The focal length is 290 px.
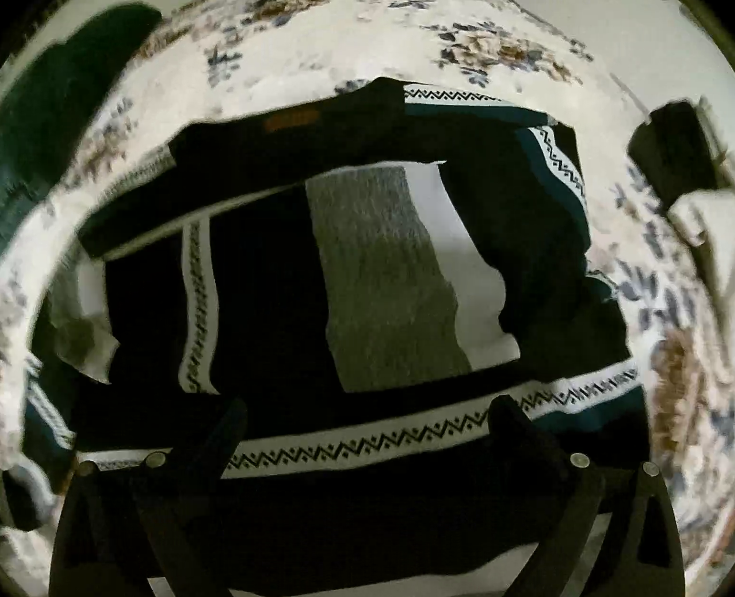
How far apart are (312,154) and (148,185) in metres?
0.18

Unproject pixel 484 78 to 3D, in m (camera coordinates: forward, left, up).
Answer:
(0.274, -0.148, 0.282)

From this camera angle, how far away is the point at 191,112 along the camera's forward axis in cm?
28.3

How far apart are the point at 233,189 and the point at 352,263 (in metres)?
0.13

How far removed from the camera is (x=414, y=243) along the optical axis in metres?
0.19

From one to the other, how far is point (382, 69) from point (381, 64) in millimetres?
15

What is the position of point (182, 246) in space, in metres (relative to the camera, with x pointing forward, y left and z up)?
(0.202, 0.150, 0.045)

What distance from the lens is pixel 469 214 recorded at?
0.650ft

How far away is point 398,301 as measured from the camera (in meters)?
0.18

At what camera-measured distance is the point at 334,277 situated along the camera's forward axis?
0.19 m

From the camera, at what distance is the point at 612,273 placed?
0.20 metres

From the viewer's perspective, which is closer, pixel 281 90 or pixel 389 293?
pixel 389 293

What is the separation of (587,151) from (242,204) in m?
0.38

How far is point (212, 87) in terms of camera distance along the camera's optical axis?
0.971 ft

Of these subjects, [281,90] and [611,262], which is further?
[281,90]

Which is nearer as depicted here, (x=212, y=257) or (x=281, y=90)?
(x=212, y=257)

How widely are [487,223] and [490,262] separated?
3.0 cm

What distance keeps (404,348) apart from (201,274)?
0.508ft

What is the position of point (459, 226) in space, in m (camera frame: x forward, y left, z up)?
(0.196, -0.064, 0.051)

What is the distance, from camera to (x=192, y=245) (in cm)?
20.2

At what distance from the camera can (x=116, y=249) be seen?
209mm
